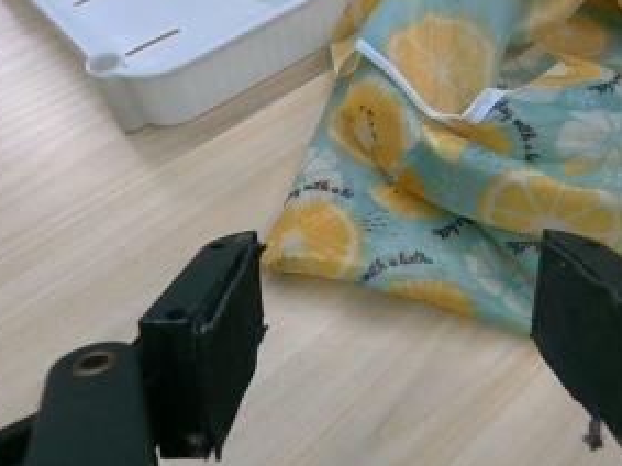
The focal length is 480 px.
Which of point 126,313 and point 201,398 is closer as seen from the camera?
point 201,398

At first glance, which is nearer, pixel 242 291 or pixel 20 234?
pixel 242 291

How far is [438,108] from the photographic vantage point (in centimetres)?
19.3

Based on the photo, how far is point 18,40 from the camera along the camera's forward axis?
0.949 feet

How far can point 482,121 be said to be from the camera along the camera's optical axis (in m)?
0.178

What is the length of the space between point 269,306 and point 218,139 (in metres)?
0.095

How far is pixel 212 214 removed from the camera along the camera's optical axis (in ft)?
0.720

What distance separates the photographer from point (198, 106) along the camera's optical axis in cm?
24.3

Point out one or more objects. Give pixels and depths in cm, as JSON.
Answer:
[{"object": "fruit-print cloth", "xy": [576, 172], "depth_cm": 16.9}]

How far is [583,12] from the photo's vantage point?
27.1cm

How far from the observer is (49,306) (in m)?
0.199

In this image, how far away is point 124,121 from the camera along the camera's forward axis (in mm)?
240

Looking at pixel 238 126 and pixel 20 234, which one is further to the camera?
pixel 238 126

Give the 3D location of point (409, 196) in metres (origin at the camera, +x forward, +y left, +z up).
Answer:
(0.199, -0.042, 0.015)

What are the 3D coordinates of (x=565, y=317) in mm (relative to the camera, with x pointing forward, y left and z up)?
(84, -47, -16)

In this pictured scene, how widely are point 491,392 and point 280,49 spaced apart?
0.193 meters

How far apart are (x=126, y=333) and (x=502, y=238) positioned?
0.495ft

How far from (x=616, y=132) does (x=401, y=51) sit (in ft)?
0.303
